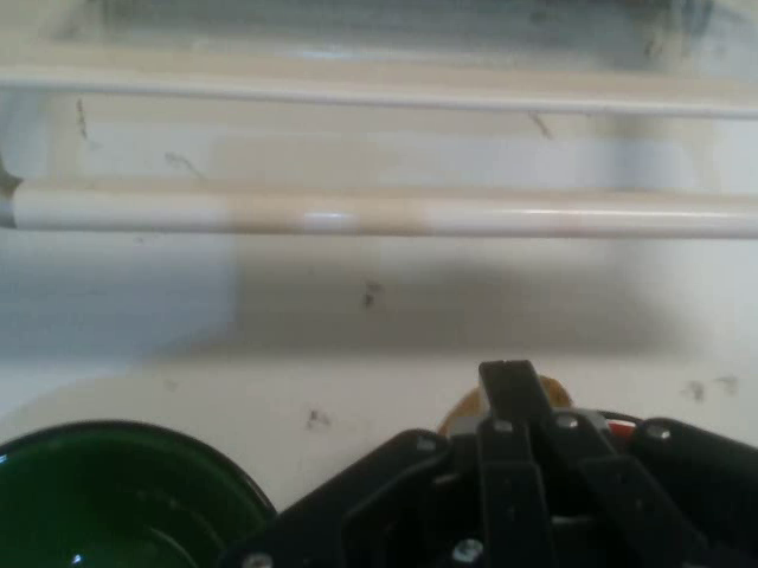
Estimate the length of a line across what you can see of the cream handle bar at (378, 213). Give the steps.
Real size ≈ 1.5 cm
Opposite edges: (378, 235), (379, 195)
Apparent size = √((379 − 378)² + (235 − 195)²) = 40 px
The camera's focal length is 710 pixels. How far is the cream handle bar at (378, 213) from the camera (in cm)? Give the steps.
Distance from the camera = focal length × real size / apparent size = 710 × 1.5 / 40 = 26.6 cm
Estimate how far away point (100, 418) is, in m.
0.332
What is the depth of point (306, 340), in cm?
36.2
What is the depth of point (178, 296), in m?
0.365
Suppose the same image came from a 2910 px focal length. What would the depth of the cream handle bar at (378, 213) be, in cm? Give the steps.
Distance from the camera = focal length × real size / apparent size = 2910 × 1.5 / 40 = 109.1 cm
